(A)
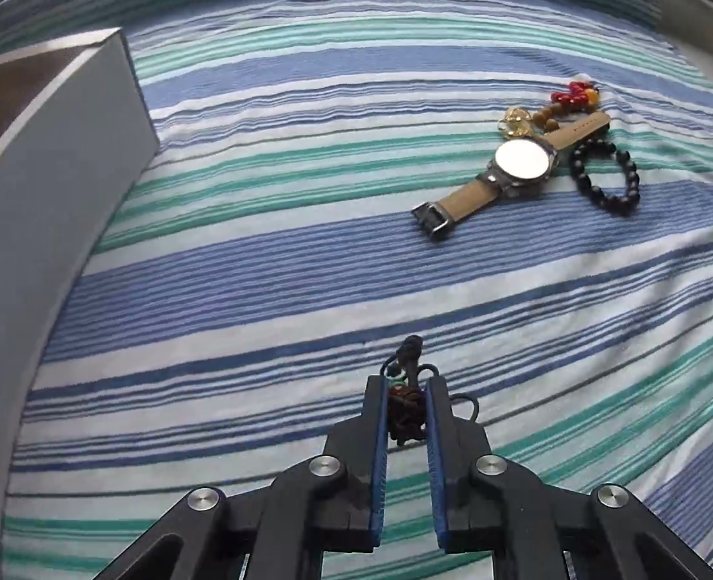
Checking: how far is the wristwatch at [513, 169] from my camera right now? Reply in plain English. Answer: In this image, the depth of the wristwatch at [513, 169] is roughly 22.7 cm.
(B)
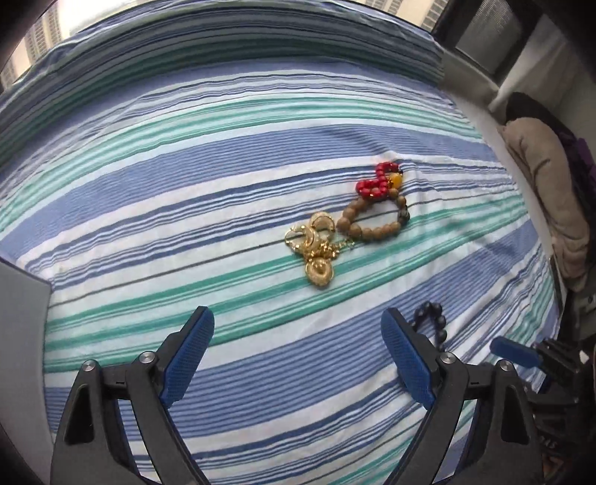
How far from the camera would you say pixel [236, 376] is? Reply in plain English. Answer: Pixel [236, 376] is at a depth of 13.8 cm.
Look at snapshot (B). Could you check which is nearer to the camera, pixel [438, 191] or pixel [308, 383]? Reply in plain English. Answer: Between pixel [438, 191] and pixel [308, 383], the lens is nearest to pixel [308, 383].
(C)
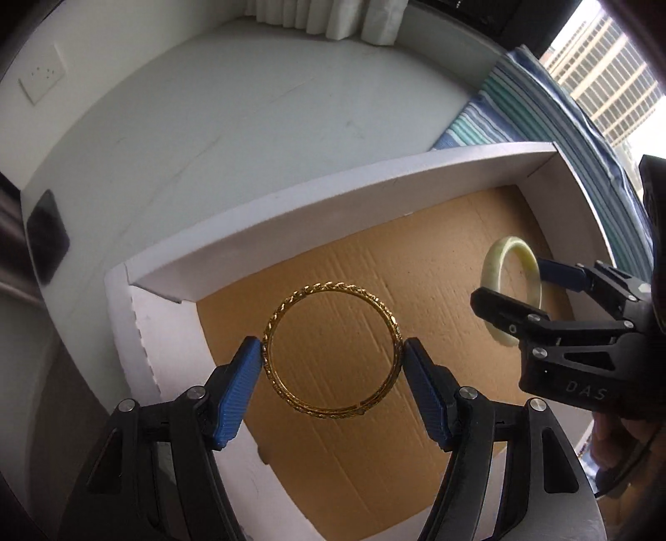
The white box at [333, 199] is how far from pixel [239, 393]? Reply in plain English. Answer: The distance of pixel [239, 393] from the white box at [333, 199] is about 10.6 cm.
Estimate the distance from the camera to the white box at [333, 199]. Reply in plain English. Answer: The white box at [333, 199] lies at roughly 13.6 cm from the camera.
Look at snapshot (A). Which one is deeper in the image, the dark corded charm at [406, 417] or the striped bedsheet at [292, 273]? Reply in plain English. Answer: When the striped bedsheet at [292, 273] and the dark corded charm at [406, 417] are compared by camera distance, the farther is the striped bedsheet.
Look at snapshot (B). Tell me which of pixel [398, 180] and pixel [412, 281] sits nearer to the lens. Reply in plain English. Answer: For pixel [398, 180] versus pixel [412, 281], closer to the camera is pixel [412, 281].
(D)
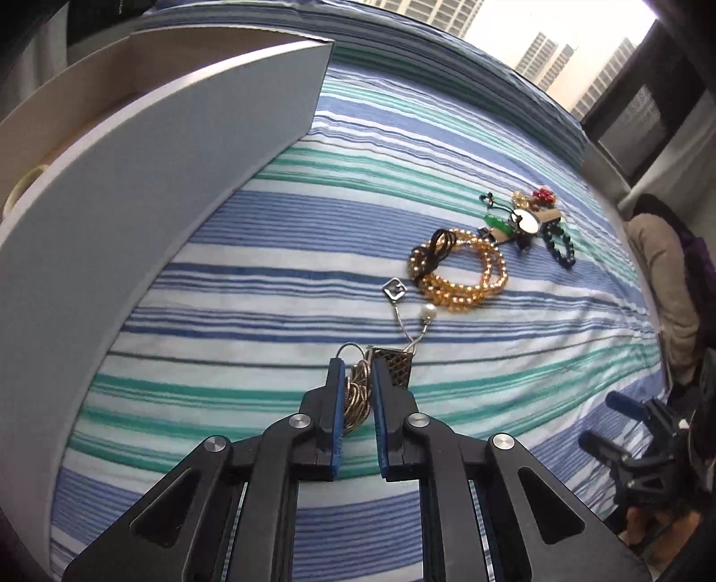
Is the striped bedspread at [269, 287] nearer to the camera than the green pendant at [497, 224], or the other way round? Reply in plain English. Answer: Between the green pendant at [497, 224] and the striped bedspread at [269, 287], the one more in the foreground is the striped bedspread.
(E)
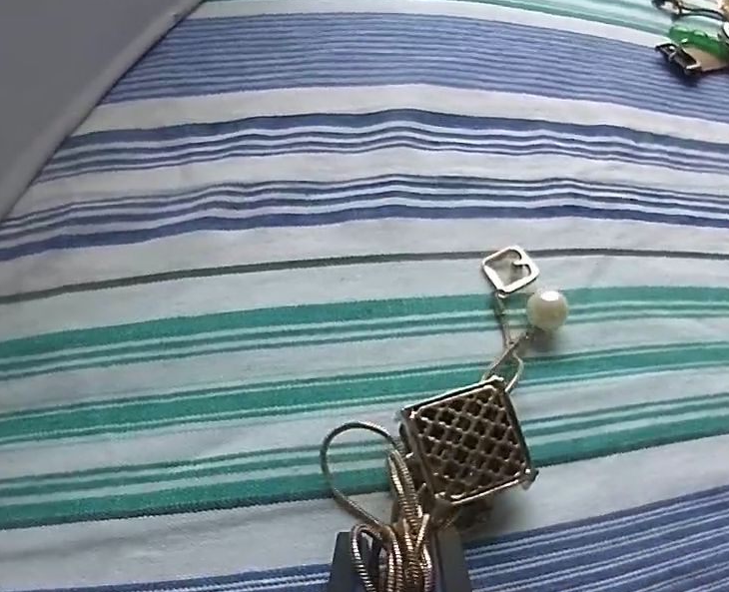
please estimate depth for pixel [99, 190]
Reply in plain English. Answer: Pixel [99, 190] is at a depth of 16.6 cm.
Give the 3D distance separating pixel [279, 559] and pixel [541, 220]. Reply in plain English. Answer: Straight-line distance, pixel [279, 559] to pixel [541, 220]: 12.1 cm.
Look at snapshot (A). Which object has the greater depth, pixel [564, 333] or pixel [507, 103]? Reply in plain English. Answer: Seen from the camera, of pixel [564, 333] and pixel [507, 103] the further one is pixel [507, 103].
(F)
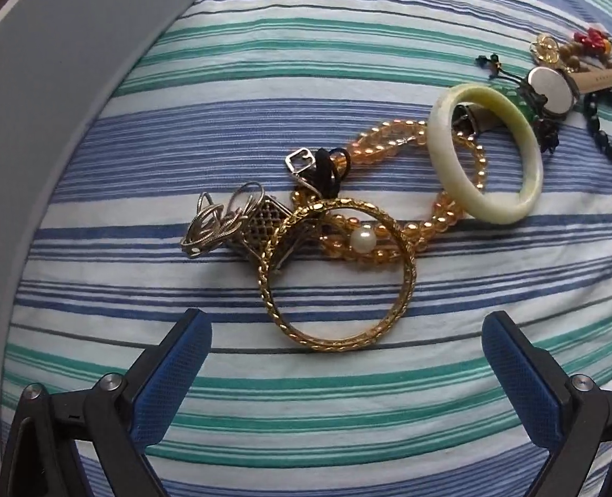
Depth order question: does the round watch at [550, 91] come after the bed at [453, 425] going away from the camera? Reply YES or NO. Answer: YES
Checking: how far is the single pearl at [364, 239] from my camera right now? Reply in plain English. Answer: The range from the camera to the single pearl at [364, 239] is 14.1 cm.
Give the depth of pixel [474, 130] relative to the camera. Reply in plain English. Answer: The estimated depth of pixel [474, 130] from the camera is 15.4 cm.
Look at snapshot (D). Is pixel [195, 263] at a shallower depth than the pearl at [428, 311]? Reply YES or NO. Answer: YES
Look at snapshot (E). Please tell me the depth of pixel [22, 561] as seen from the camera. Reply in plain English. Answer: Looking through the camera, pixel [22, 561] is about 11.0 cm away.
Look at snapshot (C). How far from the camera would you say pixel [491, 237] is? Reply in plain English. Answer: In camera coordinates, pixel [491, 237] has a depth of 25.5 cm.
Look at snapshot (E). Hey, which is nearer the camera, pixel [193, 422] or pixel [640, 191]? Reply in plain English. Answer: In the comparison between pixel [193, 422] and pixel [640, 191], the closer to the camera is pixel [193, 422].
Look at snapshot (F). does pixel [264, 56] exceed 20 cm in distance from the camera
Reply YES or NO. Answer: NO
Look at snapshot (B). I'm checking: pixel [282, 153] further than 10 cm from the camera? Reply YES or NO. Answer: YES
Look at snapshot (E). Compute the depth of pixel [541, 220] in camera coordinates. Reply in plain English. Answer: Pixel [541, 220] sits 17.8 cm from the camera.
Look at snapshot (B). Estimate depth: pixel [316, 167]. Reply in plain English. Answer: The depth of pixel [316, 167] is 21.4 cm.
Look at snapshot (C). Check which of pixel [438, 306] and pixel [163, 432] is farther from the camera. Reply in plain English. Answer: Between pixel [438, 306] and pixel [163, 432], the one lying at greater depth is pixel [438, 306].
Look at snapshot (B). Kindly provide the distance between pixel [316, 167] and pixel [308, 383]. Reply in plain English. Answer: Pixel [316, 167] and pixel [308, 383] sit about 18.9 cm from each other.
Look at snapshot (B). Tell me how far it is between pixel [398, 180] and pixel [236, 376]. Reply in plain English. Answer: The distance separating pixel [398, 180] and pixel [236, 376] is roughly 23.3 cm.
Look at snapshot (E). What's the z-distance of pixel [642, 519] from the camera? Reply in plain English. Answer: From the lens, pixel [642, 519] is about 13.1 cm away.
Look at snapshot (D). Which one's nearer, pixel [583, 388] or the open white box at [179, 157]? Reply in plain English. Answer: Of pixel [583, 388] and the open white box at [179, 157], nearest the camera position is the open white box at [179, 157].
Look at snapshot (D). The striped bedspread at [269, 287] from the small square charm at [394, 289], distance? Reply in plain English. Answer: A string stretched from the striped bedspread at [269, 287] to the small square charm at [394, 289] would measure 7.8 cm.
